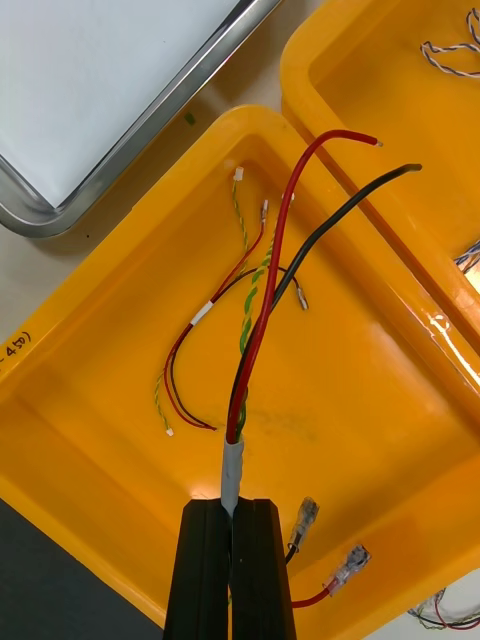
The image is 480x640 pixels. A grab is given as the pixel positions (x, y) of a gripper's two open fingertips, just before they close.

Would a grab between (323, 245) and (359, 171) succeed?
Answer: No

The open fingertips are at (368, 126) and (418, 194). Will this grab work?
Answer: No

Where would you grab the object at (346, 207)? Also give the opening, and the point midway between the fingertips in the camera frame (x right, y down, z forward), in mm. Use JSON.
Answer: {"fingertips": [[324, 190], [355, 228]], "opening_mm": 27, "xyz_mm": [59, -60, 214]}

